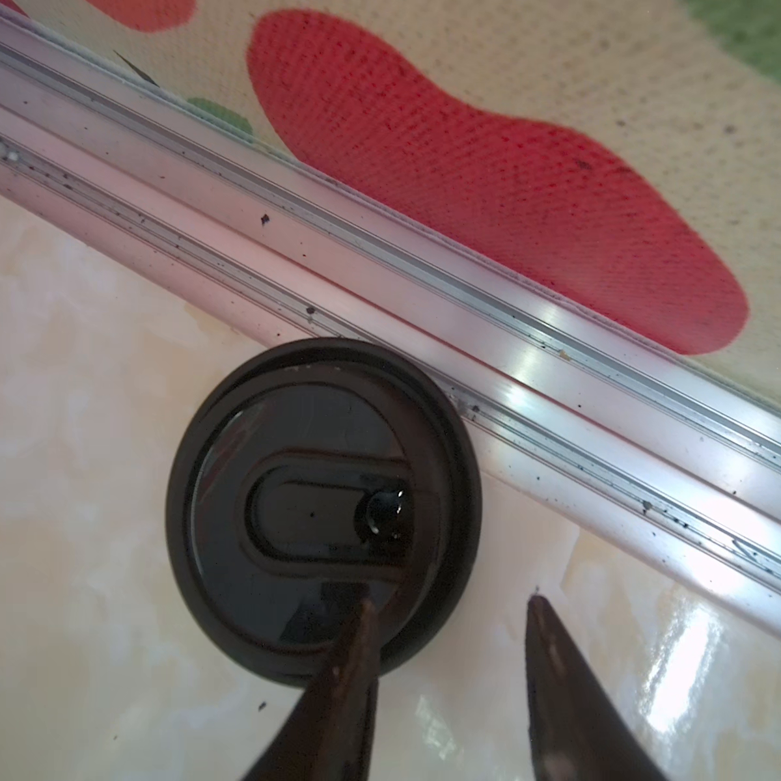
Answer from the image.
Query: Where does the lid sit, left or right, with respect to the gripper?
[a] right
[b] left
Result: [b] left
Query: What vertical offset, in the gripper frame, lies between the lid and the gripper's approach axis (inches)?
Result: 0.3 inches up
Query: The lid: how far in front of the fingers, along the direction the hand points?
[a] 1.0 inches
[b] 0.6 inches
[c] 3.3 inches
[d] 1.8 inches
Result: [a] 1.0 inches
